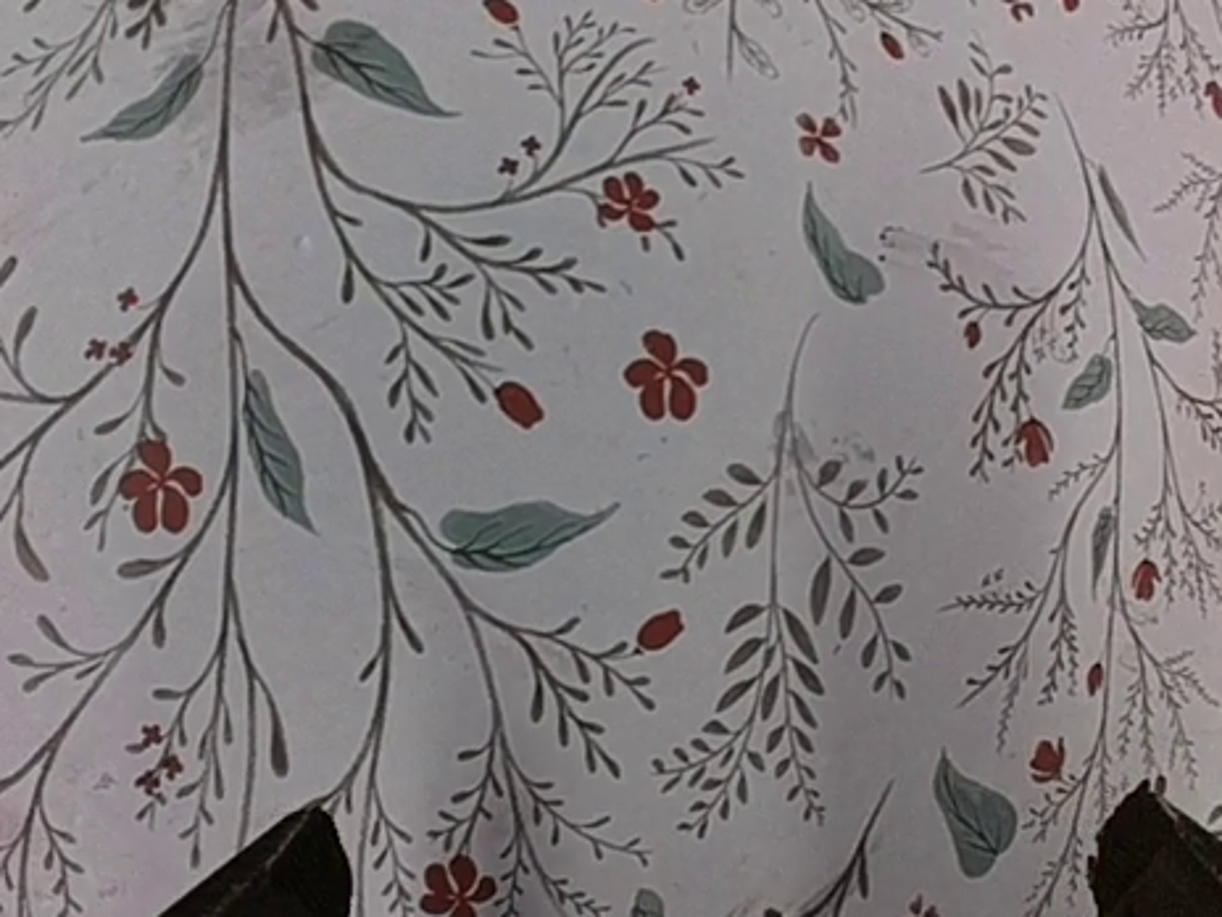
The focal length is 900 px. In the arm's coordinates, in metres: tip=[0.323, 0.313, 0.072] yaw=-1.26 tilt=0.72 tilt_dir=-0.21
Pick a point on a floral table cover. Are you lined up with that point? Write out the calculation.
Floral table cover: pixel (588, 320)
Spot straight below the gripper: (578, 755)
Gap right in the picture ~ 0.003 m
Gap up in the picture ~ 0.081 m
Picture right, in the arm's axes = (cos(yaw), sin(yaw)) = (cos(-1.26), sin(-1.26)) = (0.306, -0.952)
Picture up, in the arm's axes = (-sin(yaw), cos(yaw)) = (0.952, 0.306)
Move = gap right * picture right + gap up * picture up = 0.003 * (0.306, -0.952) + 0.081 * (0.952, 0.306) = (0.078, 0.022) m
New position = tip + move = (0.323, 0.313) + (0.078, 0.022) = (0.401, 0.335) m
Distance to move = sqrt(0.078**2 + 0.022**2) = 0.081 m
Lined up (within 0.02 m)? 0.081 >= 0.02, so no
